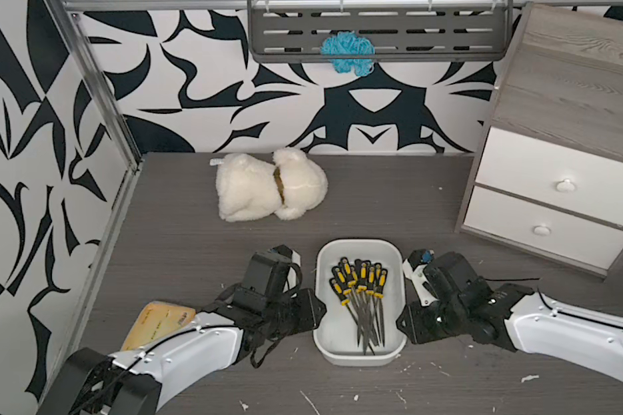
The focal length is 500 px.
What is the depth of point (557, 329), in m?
0.571
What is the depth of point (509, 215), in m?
0.944
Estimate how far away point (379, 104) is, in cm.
115.5
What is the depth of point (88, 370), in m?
0.458
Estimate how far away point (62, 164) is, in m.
0.991
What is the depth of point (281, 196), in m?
1.052
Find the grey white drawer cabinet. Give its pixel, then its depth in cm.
(592, 122), 84.4 cm
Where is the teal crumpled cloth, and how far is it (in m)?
(342, 42), 0.923 m
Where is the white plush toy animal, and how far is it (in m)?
(248, 188), 1.010 m
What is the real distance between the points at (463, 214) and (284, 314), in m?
0.458
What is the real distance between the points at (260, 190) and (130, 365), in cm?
57.8
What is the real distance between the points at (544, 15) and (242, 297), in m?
0.733
